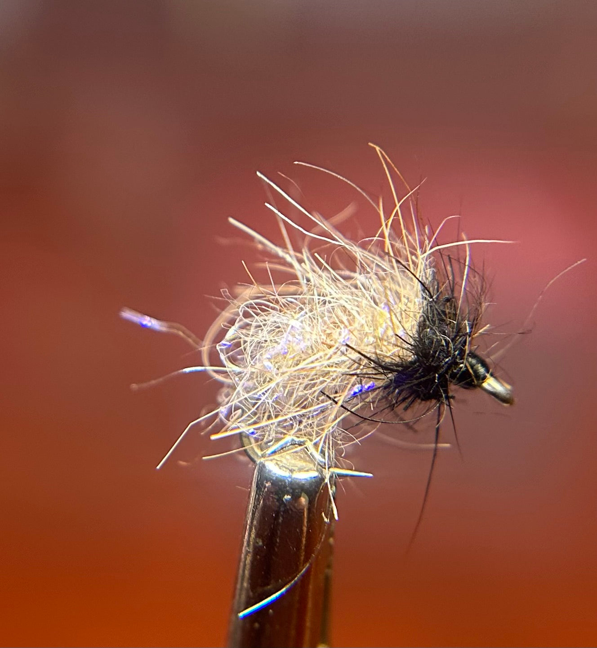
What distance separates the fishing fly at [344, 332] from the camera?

Relative to the camera, the fishing fly at [344, 332] sits at a depth of 1.2 inches.

